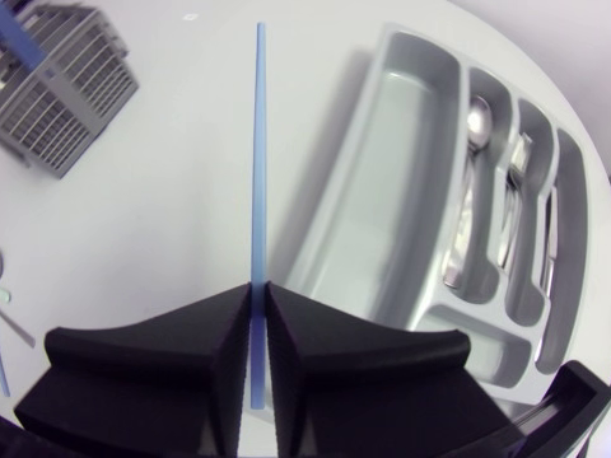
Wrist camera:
Depth to point <52, 263>, please. (in millimeters)
Answer: It's roughly 200 millimetres from the lens.
Depth to point <415, 113>, please. (in millimeters)
Answer: It's roughly 265 millimetres from the lens.
Depth to point <354, 134>, please. (in millimeters)
Answer: It's roughly 193 millimetres from the lens.
